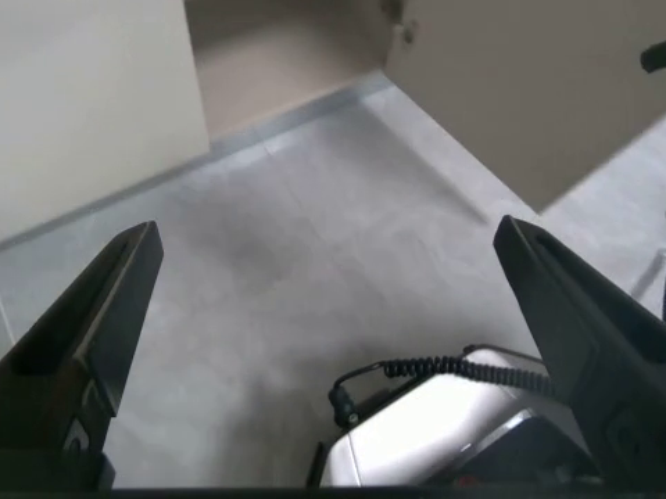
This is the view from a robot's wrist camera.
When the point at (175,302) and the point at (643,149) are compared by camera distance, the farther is the point at (643,149).
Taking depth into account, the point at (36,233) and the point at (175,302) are twenty-eight centimetres apart.
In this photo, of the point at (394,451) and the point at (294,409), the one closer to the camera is the point at (394,451).
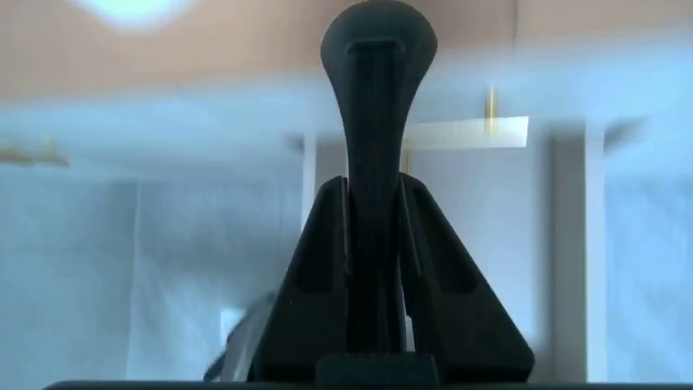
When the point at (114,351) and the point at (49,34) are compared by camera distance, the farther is the point at (114,351).
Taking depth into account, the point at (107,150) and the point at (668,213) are one hundred eight centimetres apart.
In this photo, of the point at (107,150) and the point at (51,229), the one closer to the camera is the point at (107,150).
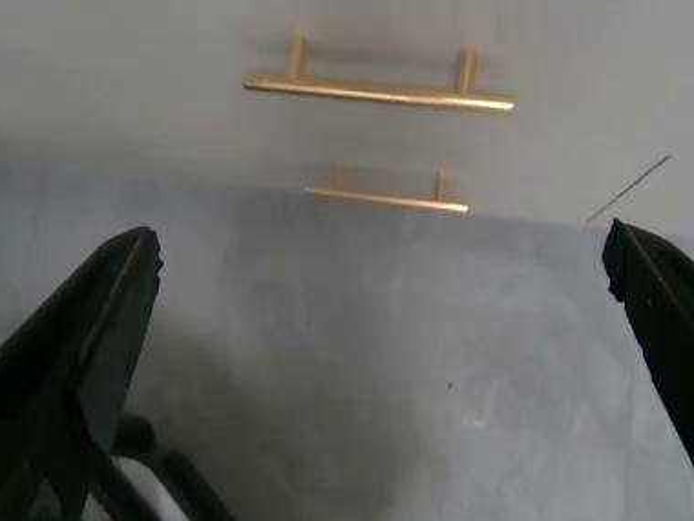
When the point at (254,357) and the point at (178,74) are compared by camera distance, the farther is the point at (254,357).
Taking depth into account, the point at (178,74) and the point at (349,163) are nineteen centimetres apart.
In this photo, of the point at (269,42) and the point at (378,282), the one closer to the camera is the point at (269,42).
